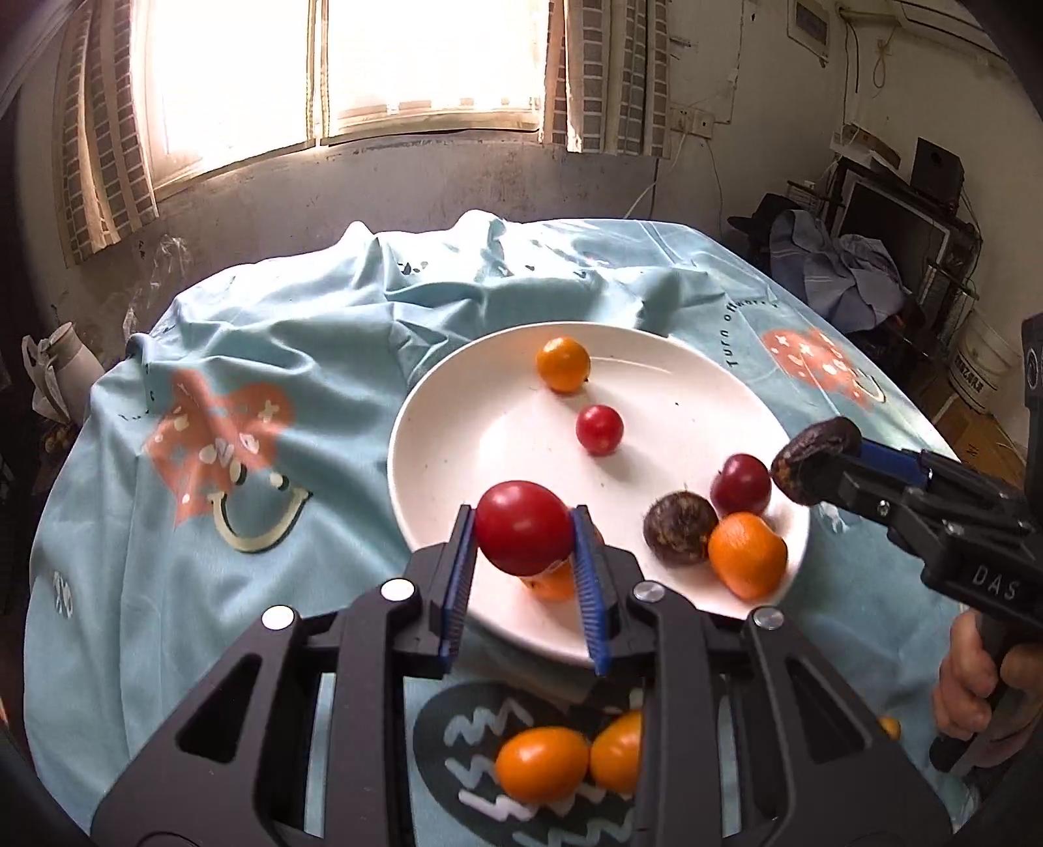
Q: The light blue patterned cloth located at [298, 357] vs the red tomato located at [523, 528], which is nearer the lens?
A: red tomato
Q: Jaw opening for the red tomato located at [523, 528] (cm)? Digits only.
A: 2.8
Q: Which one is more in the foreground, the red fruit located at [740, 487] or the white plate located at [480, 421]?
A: red fruit
